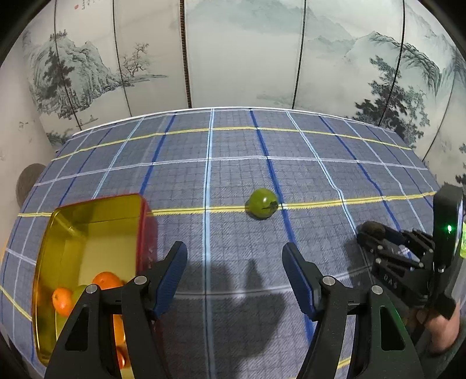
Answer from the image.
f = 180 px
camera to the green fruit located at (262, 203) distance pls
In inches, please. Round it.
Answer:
About 8 in from the camera.
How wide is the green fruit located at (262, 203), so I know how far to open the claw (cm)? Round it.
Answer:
Maybe 3 cm.
